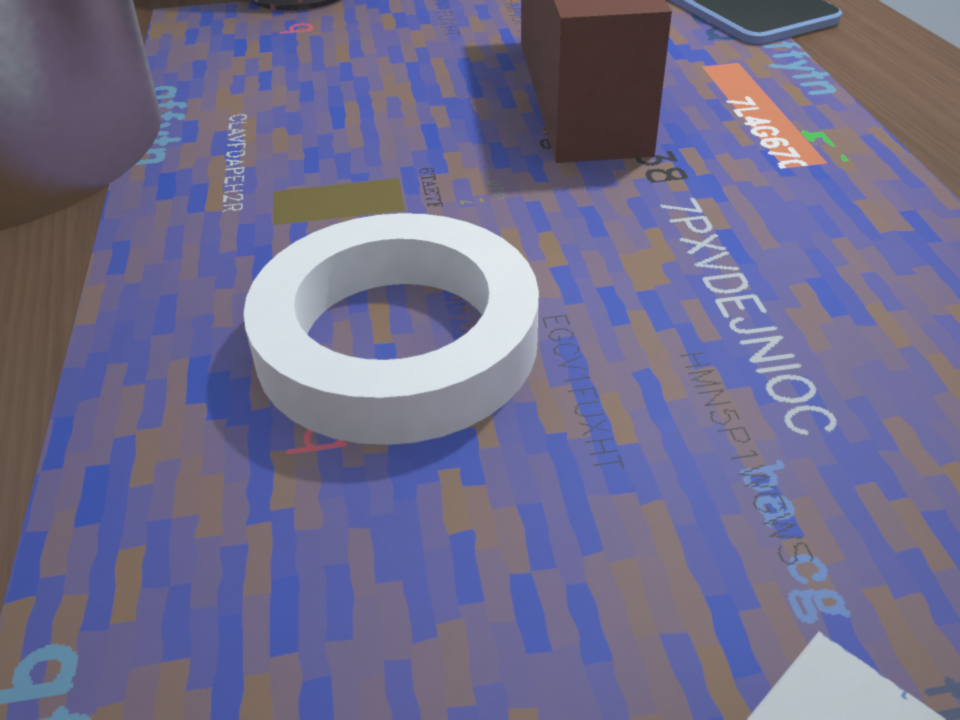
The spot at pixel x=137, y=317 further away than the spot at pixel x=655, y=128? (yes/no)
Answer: no
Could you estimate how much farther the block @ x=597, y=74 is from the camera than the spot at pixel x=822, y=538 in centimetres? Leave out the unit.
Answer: 14.7
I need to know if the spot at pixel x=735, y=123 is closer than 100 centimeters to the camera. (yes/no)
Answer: yes
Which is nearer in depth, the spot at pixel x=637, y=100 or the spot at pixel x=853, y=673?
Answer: spot at pixel x=853, y=673
